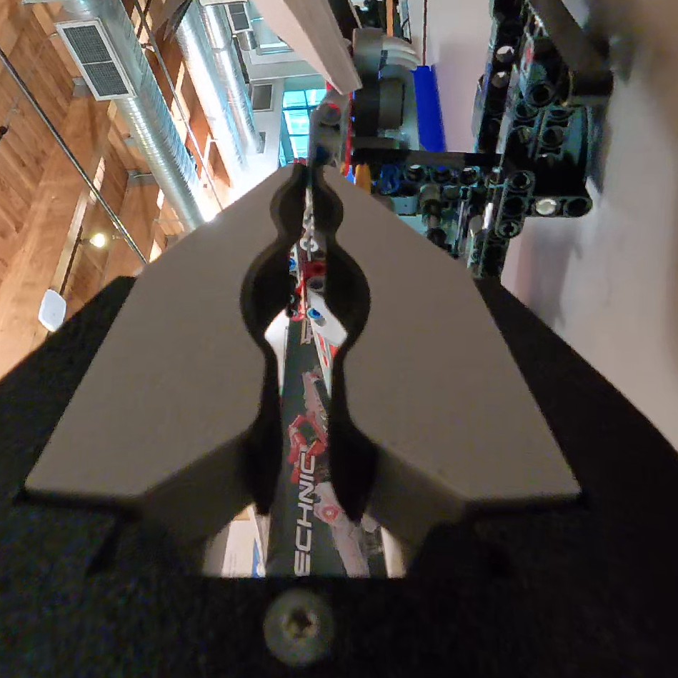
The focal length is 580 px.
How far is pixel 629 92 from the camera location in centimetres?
12.4

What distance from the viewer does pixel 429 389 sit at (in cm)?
8.1

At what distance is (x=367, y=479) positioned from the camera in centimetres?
7.6

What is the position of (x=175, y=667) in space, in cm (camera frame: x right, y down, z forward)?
(-1.4, 2.6, 5.3)

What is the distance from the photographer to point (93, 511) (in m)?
0.067

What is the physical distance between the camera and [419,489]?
7.1 centimetres

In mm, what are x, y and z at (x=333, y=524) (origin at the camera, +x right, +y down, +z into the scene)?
(-6, 113, 397)

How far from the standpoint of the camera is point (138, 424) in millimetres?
74

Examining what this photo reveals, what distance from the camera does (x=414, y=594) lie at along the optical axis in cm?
5.8

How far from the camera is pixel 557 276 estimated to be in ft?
0.632

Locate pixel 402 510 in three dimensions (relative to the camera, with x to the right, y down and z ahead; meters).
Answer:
(0.007, 0.019, 0.075)

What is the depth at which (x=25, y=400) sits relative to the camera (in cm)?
7.6
